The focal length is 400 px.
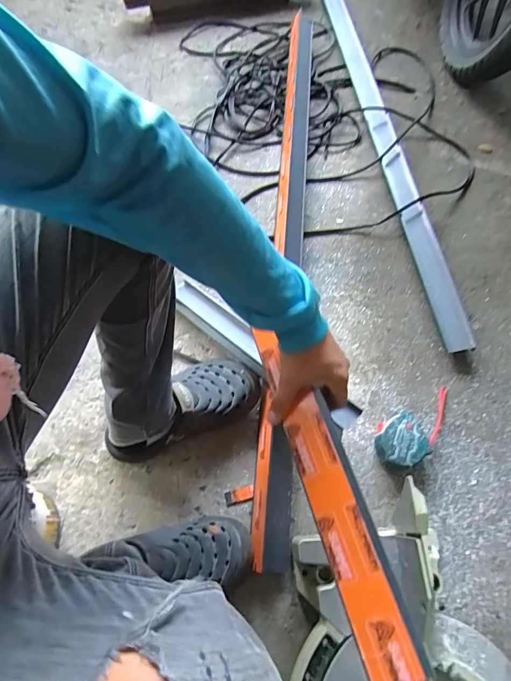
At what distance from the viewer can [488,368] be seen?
2.461 feet

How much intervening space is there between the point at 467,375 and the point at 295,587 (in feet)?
1.551

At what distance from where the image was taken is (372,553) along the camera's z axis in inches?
15.19

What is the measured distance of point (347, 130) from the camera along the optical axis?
1.002 metres

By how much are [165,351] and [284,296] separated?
0.217 metres

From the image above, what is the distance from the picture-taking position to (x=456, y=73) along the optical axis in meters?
1.035

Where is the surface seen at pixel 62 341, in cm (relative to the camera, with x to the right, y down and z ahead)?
(-25.1, 0.2, 52.6)

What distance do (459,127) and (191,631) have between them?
3.906 feet

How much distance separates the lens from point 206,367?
2.300ft

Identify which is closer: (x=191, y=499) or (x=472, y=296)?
(x=191, y=499)

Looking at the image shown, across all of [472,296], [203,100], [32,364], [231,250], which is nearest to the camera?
[231,250]

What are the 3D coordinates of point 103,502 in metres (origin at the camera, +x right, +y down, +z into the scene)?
(-0.251, 0.266, 0.666)

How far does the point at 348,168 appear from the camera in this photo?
96.6 centimetres

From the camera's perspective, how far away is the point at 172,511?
0.656 m

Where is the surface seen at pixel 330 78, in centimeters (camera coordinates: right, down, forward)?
(21.1, -73.6, 113.7)

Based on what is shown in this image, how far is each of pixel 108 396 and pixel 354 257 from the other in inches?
22.14

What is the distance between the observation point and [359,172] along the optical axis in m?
0.944

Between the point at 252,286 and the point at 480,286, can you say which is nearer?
the point at 252,286

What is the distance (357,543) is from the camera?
0.394 metres

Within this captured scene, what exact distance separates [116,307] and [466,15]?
119.6 centimetres

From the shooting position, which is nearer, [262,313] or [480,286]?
[262,313]

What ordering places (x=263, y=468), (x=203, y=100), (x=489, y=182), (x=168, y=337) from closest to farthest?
(x=168, y=337), (x=263, y=468), (x=489, y=182), (x=203, y=100)

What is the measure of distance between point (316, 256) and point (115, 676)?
0.756m
